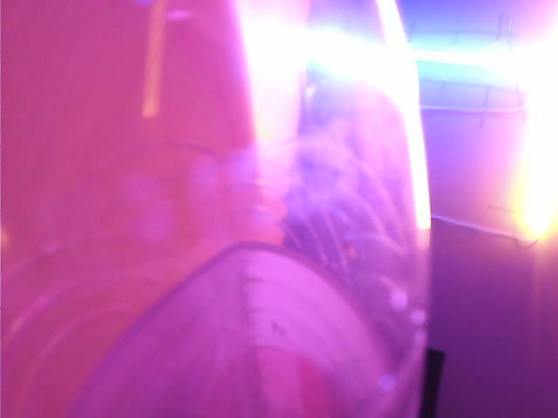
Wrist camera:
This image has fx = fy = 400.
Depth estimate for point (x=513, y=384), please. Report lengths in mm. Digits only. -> 1611
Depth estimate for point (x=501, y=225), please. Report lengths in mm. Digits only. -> 1566
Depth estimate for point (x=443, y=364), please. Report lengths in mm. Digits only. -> 1549
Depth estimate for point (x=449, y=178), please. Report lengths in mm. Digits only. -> 1603
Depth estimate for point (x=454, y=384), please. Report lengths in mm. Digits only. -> 1690
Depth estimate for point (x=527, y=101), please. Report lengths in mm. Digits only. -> 1476
